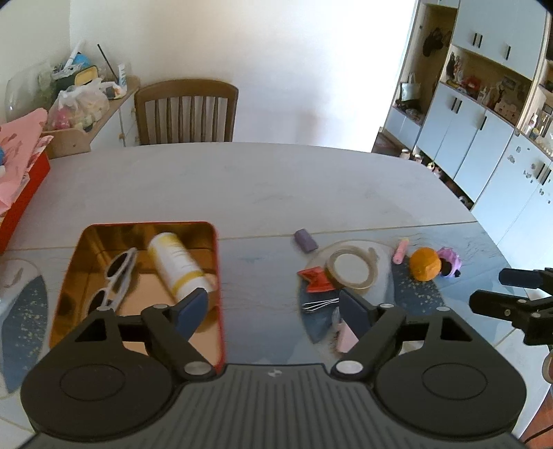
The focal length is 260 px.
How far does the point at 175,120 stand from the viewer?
1027 millimetres

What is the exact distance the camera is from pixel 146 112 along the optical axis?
938mm

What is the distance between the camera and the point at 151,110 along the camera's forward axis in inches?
37.30

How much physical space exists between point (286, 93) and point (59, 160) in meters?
1.003

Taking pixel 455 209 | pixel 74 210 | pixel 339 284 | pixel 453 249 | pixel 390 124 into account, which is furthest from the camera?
pixel 390 124

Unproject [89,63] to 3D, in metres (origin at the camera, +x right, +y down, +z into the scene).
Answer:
(-0.758, -0.688, 0.689)

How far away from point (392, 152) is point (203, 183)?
261.9 centimetres

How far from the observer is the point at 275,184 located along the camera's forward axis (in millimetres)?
491

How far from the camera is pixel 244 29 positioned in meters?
0.844

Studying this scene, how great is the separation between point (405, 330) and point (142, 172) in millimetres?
520

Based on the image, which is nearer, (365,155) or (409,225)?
(409,225)

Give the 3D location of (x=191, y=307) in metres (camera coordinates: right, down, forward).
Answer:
(-0.040, 0.037, 0.116)

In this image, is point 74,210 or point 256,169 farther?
point 256,169

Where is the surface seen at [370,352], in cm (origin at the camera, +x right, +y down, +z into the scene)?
(2.7, 3.4, 6.4)

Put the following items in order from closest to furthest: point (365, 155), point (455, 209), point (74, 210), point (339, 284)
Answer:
point (339, 284)
point (74, 210)
point (455, 209)
point (365, 155)

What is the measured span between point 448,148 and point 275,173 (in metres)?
2.300

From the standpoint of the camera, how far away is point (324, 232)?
1.366 feet

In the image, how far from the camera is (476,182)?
170.5 cm

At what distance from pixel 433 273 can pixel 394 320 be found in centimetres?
32.6

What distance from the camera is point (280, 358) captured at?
0.265 meters

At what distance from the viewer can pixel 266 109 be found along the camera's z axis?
1.153 m

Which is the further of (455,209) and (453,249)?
(455,209)

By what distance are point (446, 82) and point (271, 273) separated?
273.9 centimetres
